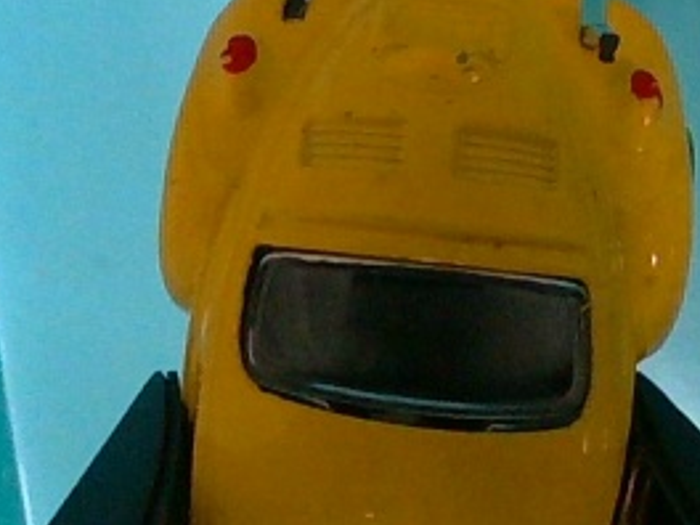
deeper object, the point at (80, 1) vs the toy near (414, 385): The point at (80, 1)
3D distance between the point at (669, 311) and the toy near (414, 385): 22 mm
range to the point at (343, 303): 80 mm
